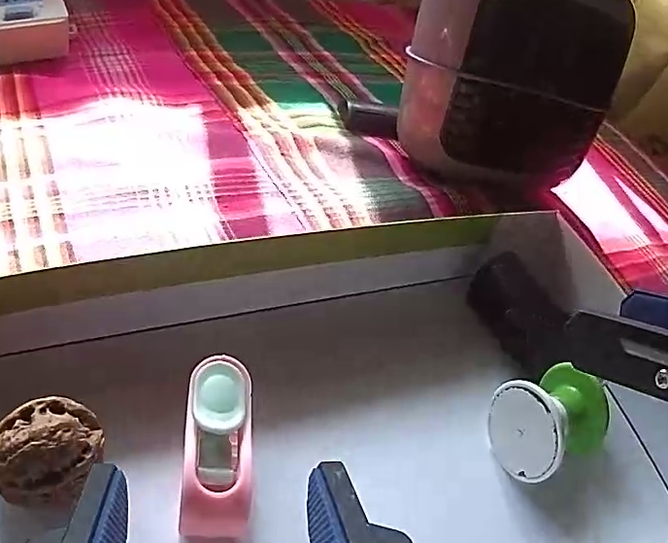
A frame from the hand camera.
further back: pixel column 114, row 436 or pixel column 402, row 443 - pixel column 402, row 443
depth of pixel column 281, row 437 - 7.0 in
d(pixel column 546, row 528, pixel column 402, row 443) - 2.4 in
